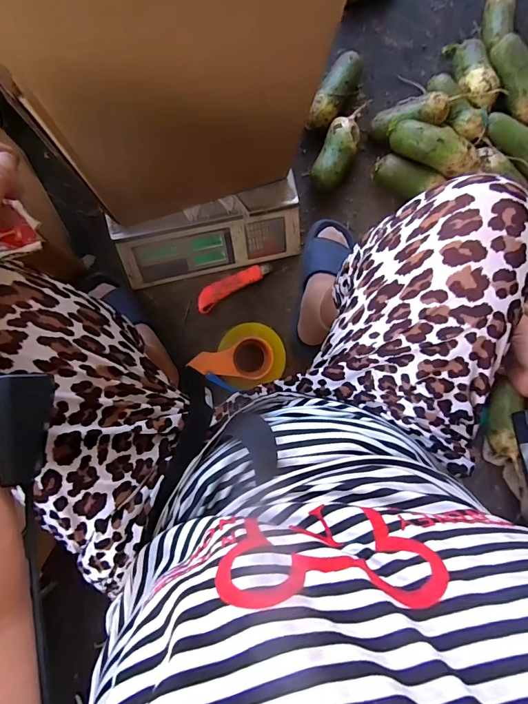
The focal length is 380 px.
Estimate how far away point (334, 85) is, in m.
0.716
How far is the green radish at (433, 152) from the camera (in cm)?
70.6
